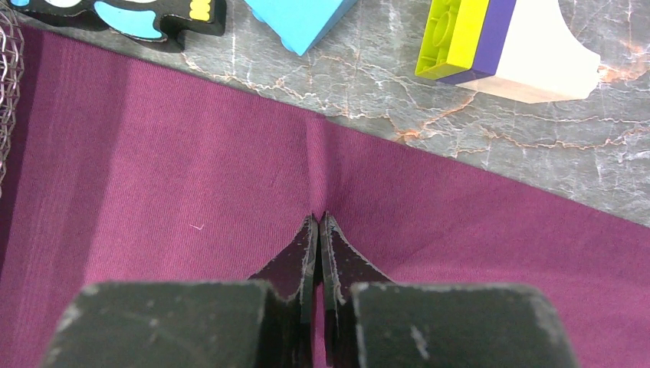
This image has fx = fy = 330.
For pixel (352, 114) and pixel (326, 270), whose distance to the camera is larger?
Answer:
pixel (352, 114)
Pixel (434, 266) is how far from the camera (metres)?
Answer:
approx. 0.164 metres
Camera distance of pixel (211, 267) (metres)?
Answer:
approx. 0.154 metres
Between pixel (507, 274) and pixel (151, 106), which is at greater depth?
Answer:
pixel (507, 274)
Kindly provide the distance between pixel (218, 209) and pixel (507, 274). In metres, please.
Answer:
approx. 0.147 metres
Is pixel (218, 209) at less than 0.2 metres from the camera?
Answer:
yes
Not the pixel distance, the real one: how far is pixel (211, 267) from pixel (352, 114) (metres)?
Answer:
approx. 0.095 metres
